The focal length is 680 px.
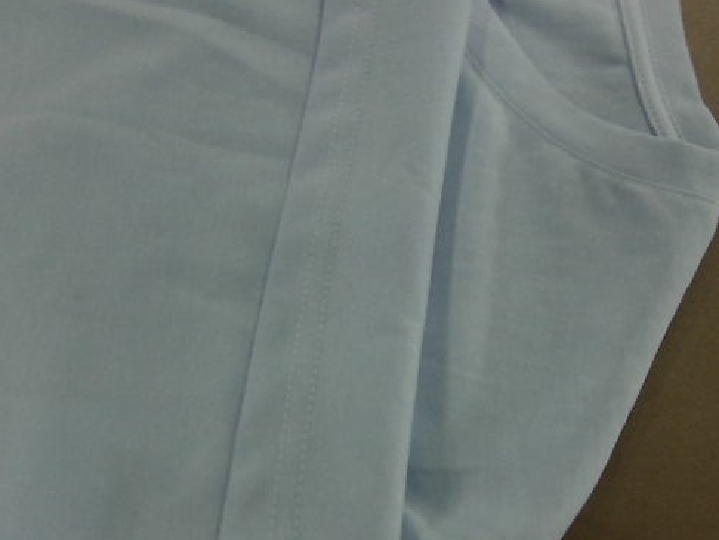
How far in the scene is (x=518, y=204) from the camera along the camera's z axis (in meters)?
0.223

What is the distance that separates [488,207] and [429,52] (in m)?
0.063

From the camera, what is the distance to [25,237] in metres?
0.219

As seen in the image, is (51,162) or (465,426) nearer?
(465,426)

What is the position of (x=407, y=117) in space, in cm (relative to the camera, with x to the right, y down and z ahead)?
(1.6, -5.2, 23.4)

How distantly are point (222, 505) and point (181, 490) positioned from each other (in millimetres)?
12

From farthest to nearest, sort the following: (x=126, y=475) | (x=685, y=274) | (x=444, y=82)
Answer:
(x=444, y=82), (x=685, y=274), (x=126, y=475)

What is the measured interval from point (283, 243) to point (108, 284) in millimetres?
55

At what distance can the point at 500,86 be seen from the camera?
239 mm

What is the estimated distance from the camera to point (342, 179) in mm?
226

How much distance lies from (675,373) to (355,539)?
0.352ft

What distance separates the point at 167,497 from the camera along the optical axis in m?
0.191

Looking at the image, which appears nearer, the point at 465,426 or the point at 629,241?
the point at 465,426

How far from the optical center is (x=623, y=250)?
217 mm

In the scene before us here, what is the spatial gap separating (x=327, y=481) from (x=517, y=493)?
0.053 metres

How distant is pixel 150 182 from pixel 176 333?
5.3cm

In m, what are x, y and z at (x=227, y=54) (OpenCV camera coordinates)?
(-0.047, -0.077, 0.245)

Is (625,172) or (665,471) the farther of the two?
(625,172)

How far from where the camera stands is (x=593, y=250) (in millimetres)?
217

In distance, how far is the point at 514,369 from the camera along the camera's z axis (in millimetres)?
204

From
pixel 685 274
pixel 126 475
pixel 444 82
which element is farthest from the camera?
pixel 444 82

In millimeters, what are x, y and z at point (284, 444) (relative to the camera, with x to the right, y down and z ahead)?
(-21, 50, 195)

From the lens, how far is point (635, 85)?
0.784 feet
